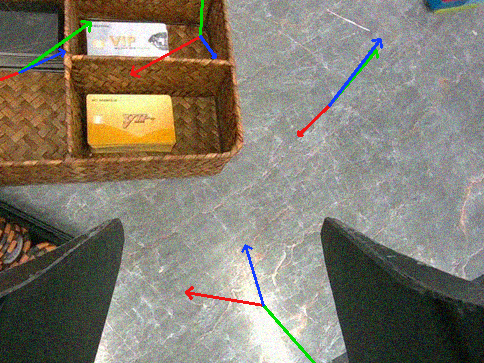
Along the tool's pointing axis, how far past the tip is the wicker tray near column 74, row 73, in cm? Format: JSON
{"answer_cm": 20.1}
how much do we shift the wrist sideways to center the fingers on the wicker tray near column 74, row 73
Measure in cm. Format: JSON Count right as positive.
{"right_cm": -13.8}
